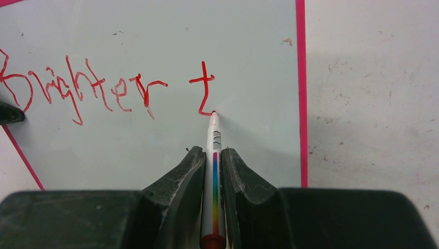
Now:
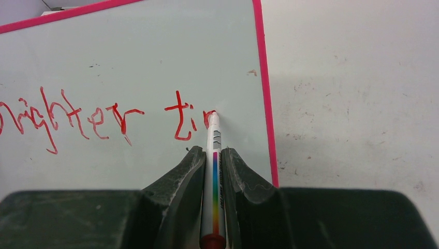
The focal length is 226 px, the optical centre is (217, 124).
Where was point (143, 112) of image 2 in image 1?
[167, 84]
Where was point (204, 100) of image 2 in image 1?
[232, 72]
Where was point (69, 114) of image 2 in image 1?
[93, 85]
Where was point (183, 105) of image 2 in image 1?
[209, 77]
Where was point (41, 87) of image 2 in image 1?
[66, 56]
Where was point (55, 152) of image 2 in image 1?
[81, 123]
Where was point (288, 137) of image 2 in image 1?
[319, 120]
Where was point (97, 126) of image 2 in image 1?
[120, 98]
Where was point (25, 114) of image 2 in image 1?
[52, 84]
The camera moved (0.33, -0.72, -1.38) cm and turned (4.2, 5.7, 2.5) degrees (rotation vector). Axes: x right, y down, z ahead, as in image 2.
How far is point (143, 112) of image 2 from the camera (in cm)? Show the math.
In image 1: (167, 84)
Lens distortion: small
Corrected for the turn = (167, 84) rotated by (-4.2, -5.7, -2.5) degrees = (142, 103)
Shift in y = 103 - 112 = -9 px, too small to triangulate
Depth by eye ≈ 20.6 cm
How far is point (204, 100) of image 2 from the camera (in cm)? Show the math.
In image 1: (232, 72)
Lens distortion: small
Corrected for the turn = (232, 72) rotated by (-4.2, -5.7, -2.5) degrees = (208, 89)
Shift in y = 89 - 100 = -11 px
Pixels from centre = 89 - 124 = -35 px
Depth = (focal length * move down - pixels from centre * move ahead) / shift = (226 * (-0.72) - (-35) * (-1.38)) / (-11) = (-162.72 - 48.3) / (-11) = -211.02 / (-11) = 19.2 cm
